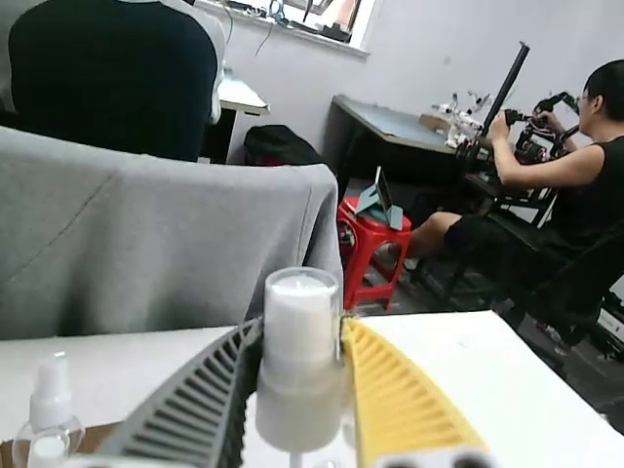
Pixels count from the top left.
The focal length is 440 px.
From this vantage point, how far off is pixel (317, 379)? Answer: 11.9 cm
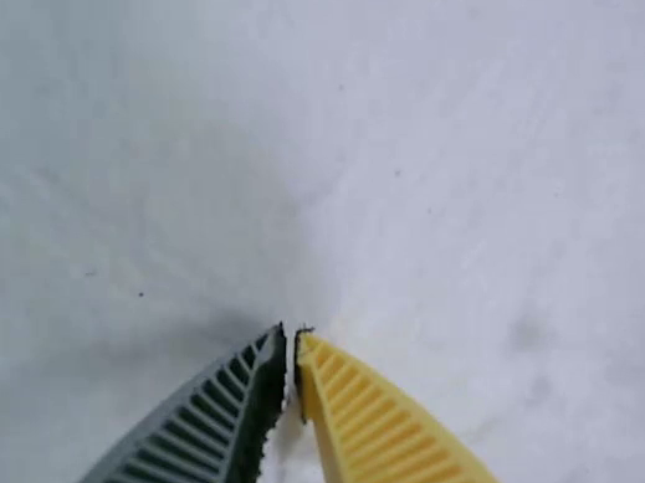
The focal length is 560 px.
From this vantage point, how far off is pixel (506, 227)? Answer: 14.0 cm
